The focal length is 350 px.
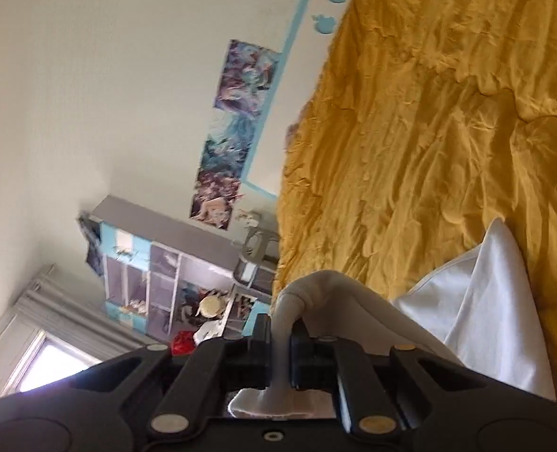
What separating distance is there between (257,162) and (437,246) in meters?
1.718

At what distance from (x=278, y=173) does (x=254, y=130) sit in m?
0.277

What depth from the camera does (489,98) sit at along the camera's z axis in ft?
1.026

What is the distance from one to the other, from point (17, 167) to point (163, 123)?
1.400m

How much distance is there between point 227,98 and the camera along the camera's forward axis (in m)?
1.839

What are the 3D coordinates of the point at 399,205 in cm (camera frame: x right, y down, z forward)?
(16.7, -2.9, 46.7)

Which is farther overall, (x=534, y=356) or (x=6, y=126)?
(x=6, y=126)

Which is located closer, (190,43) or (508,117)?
(508,117)

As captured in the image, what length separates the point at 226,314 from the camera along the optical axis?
209.2 centimetres

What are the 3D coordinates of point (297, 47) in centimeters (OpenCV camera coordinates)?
(9.4, -88.1, 158.3)

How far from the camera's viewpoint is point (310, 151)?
4.805 feet

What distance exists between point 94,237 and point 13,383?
148.9 cm

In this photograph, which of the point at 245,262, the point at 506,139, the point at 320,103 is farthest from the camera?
the point at 245,262

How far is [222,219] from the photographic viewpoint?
7.610 ft

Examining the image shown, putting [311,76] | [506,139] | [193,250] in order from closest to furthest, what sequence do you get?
1. [506,139]
2. [311,76]
3. [193,250]

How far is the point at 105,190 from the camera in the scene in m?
2.356

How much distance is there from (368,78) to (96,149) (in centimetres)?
183.9

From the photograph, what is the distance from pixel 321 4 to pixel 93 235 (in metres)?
2.203

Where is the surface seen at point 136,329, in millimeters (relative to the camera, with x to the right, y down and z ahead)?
(-1240, 898, 2815)

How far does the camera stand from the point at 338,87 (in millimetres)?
1321

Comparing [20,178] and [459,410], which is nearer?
[459,410]

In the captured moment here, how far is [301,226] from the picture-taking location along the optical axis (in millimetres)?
1492

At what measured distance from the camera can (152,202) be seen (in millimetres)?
2350
